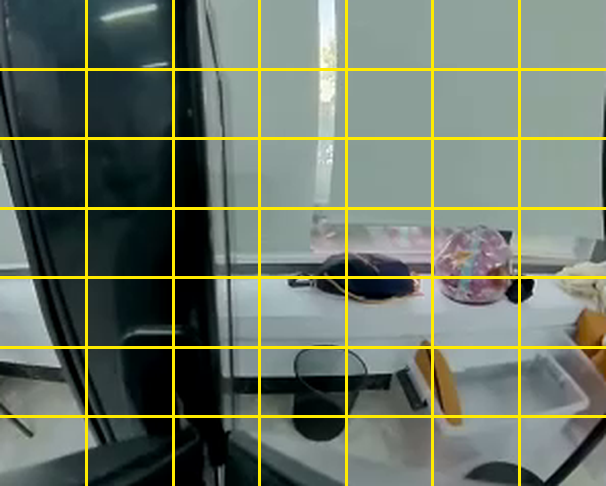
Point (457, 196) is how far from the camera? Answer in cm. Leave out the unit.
116.0
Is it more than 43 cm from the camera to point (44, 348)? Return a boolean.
true
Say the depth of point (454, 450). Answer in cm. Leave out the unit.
84.8
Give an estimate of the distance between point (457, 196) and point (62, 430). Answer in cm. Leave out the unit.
168.3
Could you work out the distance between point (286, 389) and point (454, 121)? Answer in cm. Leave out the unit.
112.3
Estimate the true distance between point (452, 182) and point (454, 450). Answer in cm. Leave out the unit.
89.6
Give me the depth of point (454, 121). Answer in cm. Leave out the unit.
105.6
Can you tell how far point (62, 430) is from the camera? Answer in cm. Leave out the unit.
73.1
